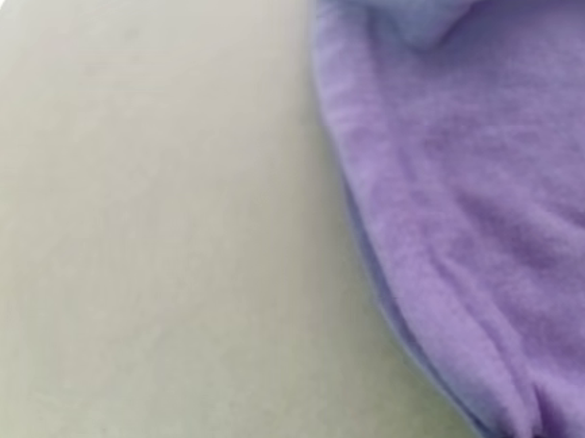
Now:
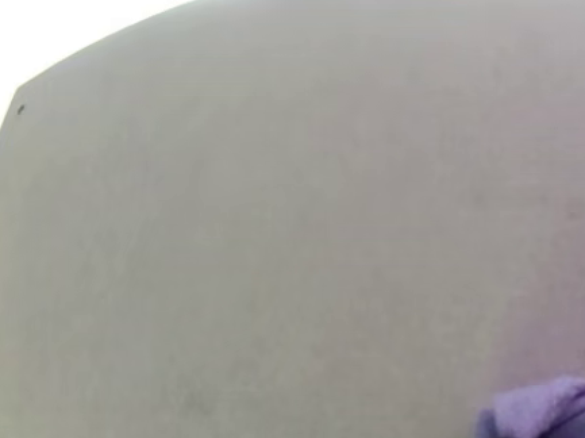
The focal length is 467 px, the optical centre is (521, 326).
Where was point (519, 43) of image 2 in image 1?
out of view
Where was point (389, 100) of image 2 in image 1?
out of view
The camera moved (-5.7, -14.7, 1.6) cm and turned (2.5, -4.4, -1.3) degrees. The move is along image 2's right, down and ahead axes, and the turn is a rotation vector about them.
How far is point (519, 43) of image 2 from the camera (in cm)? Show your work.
Match in image 1: out of view, so can't triangulate
Depth ≈ 15.5 cm
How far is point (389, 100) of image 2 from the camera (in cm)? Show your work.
Match in image 1: out of view, so can't triangulate
Depth ≈ 14.3 cm
